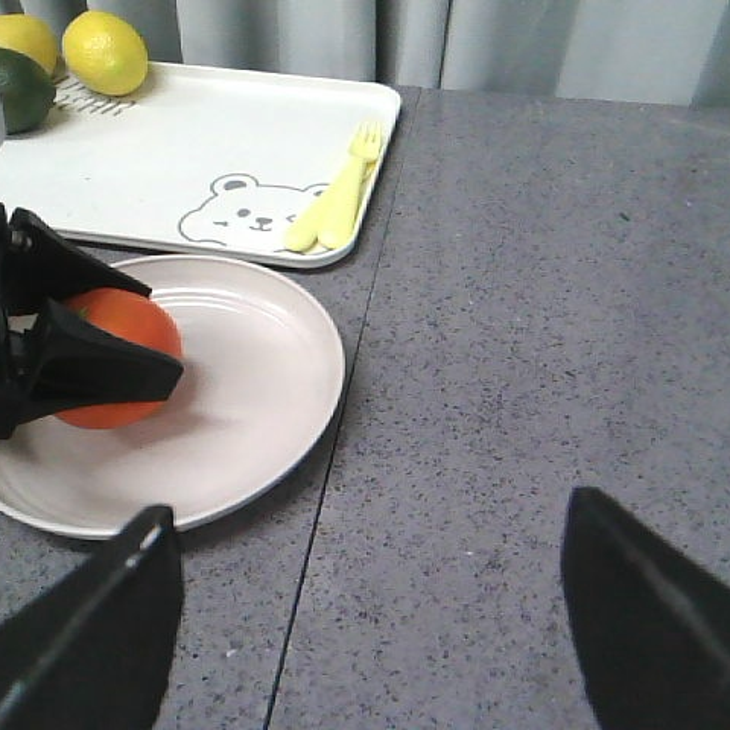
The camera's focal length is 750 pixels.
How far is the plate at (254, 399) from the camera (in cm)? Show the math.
True span ≈ 19.1 cm
Edge pixels: (27, 522), (296, 285)
Span in the image = √((296 − 27)² + (522 − 285)²) = 359 px
Distance from the camera = focal length × true span ÷ span in the image = 750 × 19.1 ÷ 359 = 39.9 cm
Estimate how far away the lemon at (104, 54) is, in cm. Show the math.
True span ≈ 6.1 cm
Edge pixels: (79, 79), (131, 28)
Span in the image = √((131 − 79)² + (79 − 28)²) = 73 px
Distance from the camera = focal length × true span ÷ span in the image = 750 × 6.1 ÷ 73 = 62.7 cm
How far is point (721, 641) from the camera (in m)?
0.073
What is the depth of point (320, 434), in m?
0.354
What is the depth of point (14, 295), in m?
0.343
